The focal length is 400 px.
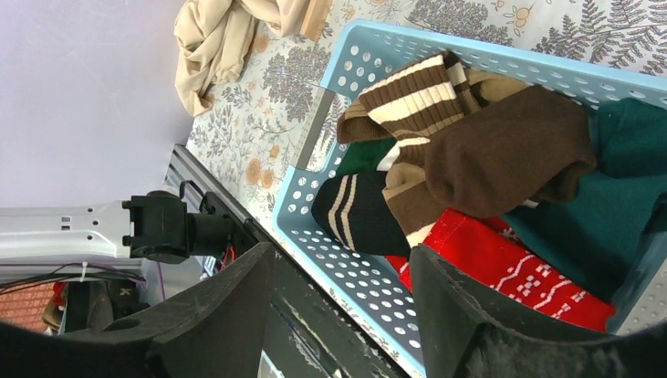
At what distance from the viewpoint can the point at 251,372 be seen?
0.363 ft

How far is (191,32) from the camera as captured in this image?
0.642 meters

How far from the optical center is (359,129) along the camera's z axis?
14.06 inches

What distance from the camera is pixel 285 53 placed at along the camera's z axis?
57.4 cm

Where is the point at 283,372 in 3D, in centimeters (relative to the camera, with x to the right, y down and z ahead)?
(-6.1, 22.4, 47.5)

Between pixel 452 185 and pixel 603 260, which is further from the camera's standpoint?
pixel 452 185

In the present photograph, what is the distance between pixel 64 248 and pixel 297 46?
384mm

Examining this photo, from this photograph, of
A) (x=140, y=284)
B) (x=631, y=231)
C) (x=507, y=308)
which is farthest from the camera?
(x=140, y=284)

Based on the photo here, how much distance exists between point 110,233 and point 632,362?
0.528 m

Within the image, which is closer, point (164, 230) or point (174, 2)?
point (164, 230)

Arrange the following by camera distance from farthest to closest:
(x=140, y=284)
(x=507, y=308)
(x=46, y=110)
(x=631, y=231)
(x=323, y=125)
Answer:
(x=140, y=284) > (x=46, y=110) > (x=323, y=125) > (x=631, y=231) > (x=507, y=308)

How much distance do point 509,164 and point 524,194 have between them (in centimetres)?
2.1

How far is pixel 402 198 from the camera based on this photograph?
31.7 centimetres

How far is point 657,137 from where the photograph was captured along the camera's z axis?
20.2cm

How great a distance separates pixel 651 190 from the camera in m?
0.181

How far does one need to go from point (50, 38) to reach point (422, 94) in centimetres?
63.7

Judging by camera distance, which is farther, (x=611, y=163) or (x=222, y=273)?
(x=611, y=163)

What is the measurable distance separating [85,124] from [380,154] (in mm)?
601

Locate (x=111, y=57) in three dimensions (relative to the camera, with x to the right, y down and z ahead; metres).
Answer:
(-0.384, -0.226, 0.696)

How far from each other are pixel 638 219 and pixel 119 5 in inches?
30.28

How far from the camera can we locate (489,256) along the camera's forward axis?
10.38 inches

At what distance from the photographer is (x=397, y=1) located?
0.429m

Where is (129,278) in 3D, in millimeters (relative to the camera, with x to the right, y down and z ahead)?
(-438, 193, 847)
